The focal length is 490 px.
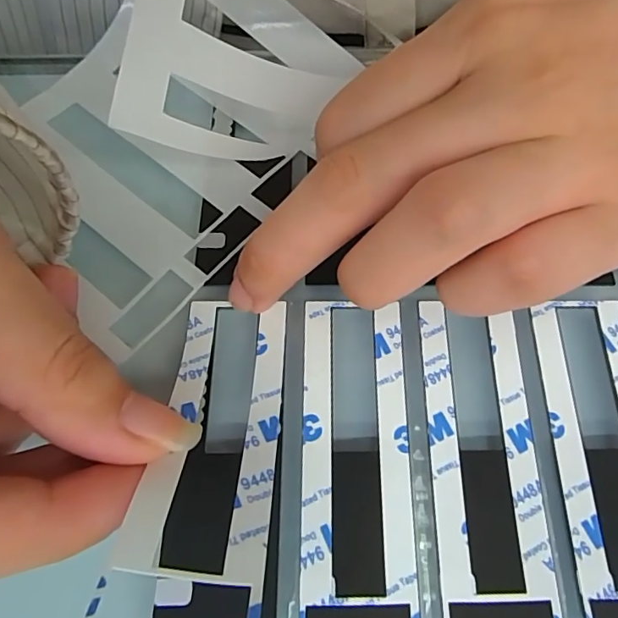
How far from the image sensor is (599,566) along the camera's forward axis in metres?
0.113

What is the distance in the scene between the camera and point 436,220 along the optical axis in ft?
0.290

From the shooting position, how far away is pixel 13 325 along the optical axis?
9.7 centimetres

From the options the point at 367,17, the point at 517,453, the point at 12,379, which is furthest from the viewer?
the point at 367,17

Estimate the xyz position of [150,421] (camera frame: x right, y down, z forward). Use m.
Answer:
(-0.033, 0.024, 0.108)

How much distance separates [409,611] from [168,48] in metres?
0.156

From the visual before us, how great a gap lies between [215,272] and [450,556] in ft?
0.322

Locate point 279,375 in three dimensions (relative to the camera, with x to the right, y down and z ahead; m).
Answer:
(-0.007, 0.018, 0.132)

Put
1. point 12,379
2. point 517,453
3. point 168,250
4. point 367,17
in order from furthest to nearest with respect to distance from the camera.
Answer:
1. point 367,17
2. point 168,250
3. point 517,453
4. point 12,379

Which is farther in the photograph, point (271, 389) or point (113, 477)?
point (271, 389)

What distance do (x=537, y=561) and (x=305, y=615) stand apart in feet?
0.184

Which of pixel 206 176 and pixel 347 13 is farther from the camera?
pixel 347 13

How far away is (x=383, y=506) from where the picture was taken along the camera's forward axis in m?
0.122

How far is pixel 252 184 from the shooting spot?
0.520 ft

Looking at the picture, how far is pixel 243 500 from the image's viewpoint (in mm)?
105

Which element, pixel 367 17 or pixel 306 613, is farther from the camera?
pixel 367 17

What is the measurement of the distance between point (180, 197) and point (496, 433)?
127 mm

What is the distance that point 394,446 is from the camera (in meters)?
0.127

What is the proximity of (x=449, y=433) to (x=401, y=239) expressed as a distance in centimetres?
5.9

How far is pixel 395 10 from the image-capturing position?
0.200 m

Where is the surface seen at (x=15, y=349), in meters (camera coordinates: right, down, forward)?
(-0.055, 0.007, 0.097)

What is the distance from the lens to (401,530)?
11.9 centimetres

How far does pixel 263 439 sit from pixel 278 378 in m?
0.019
